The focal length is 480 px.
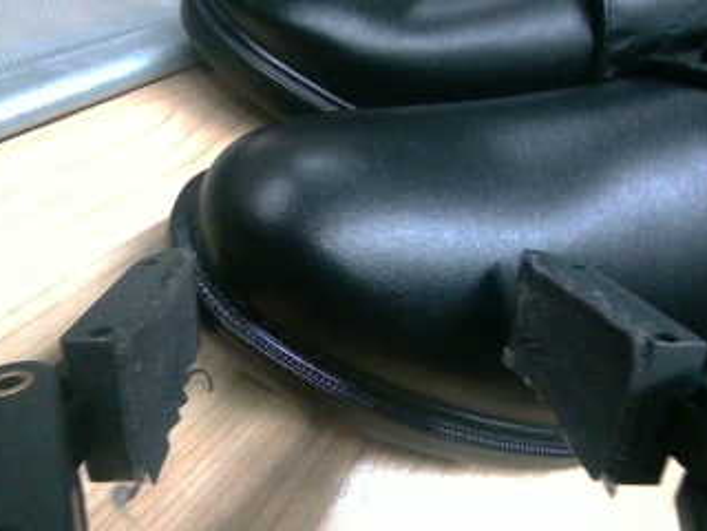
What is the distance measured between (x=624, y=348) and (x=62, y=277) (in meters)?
0.13

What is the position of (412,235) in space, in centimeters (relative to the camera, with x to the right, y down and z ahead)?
(1.2, -0.6, 9.8)

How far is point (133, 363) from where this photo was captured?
6.7cm

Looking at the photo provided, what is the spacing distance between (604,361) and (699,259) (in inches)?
2.34

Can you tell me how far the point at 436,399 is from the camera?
0.10 m

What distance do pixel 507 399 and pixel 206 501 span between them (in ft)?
0.23

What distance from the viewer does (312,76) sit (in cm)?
17.0

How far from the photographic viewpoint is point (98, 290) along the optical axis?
0.12 m

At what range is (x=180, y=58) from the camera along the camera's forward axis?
17.6cm

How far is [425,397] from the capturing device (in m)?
0.10

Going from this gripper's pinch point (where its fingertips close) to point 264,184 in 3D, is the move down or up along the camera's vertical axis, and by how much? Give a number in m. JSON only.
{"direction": "up", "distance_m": 0.024}

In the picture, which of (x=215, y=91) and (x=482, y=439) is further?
(x=215, y=91)

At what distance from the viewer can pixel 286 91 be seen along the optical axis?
6.62 inches

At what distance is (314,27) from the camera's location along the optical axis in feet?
0.53

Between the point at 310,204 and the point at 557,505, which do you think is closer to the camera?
the point at 310,204

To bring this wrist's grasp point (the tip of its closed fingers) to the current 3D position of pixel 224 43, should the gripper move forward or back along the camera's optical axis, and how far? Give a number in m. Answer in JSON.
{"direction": "forward", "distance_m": 0.051}

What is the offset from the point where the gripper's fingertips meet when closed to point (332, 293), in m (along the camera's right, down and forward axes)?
(-0.004, -0.002, -0.021)

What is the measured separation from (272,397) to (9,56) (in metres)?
0.15

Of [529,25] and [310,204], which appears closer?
[310,204]

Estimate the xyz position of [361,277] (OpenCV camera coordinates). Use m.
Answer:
(0.001, 0.002, 0.094)

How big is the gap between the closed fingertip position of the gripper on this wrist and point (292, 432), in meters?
0.04

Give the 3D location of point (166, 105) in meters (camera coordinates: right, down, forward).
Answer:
(-0.068, -0.058, 0.168)

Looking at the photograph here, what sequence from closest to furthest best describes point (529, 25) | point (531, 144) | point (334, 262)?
1. point (334, 262)
2. point (531, 144)
3. point (529, 25)

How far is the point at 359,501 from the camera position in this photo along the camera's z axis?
11.9 cm

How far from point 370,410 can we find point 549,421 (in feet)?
0.13

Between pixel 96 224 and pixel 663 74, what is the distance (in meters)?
0.17

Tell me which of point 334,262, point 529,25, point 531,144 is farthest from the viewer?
point 529,25
